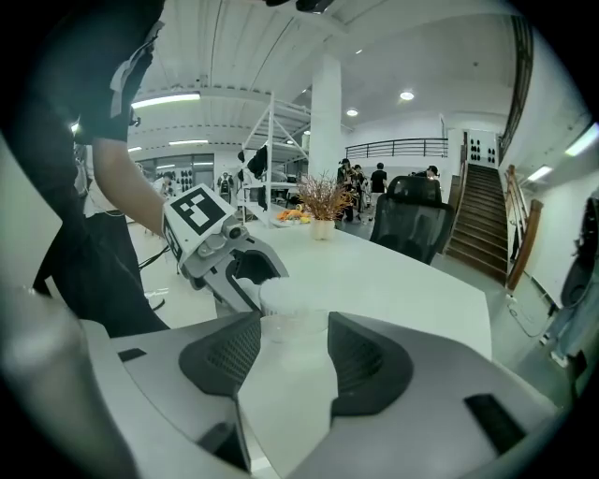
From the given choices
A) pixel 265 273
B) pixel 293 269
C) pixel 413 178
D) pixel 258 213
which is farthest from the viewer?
pixel 258 213

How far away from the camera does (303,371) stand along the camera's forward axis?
141 millimetres

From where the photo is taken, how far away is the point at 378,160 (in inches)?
210.57

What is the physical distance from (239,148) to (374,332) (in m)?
6.102

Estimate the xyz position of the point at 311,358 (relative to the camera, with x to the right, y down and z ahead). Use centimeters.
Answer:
(1.9, 16.0, 15.9)

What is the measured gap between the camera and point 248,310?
0.516 ft

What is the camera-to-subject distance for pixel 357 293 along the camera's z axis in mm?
290

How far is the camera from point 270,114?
42.89 inches

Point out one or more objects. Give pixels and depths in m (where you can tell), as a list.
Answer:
- potted dried plant (323, 201): 0.482 m
- cotton swab container (275, 295)
- clear lid (285, 325)

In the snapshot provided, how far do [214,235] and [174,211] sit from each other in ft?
0.187

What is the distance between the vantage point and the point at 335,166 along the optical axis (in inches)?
54.14

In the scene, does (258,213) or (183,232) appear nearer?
(183,232)

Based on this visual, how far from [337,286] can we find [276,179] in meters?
1.997

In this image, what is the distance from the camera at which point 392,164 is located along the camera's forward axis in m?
4.890

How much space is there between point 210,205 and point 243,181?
121.89 inches

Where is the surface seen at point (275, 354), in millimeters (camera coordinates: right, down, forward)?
(-29, 156, 163)

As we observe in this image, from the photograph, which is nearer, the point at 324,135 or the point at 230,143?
the point at 324,135

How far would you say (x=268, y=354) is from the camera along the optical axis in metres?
0.162
